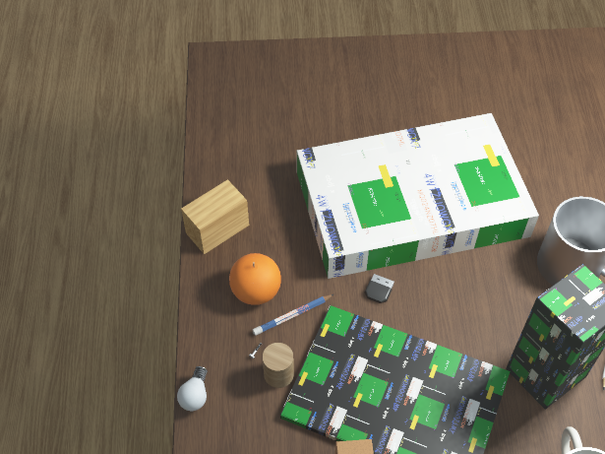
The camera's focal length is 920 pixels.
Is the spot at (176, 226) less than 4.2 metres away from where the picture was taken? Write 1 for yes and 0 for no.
1
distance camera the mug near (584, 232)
1.28 metres
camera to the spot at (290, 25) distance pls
2.76 metres
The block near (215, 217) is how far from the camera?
1.25 metres
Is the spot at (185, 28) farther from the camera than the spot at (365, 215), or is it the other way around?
The spot at (185, 28)
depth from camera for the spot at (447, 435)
1.13 metres
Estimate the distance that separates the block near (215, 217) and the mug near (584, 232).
0.51 metres
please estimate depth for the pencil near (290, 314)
1.23 metres
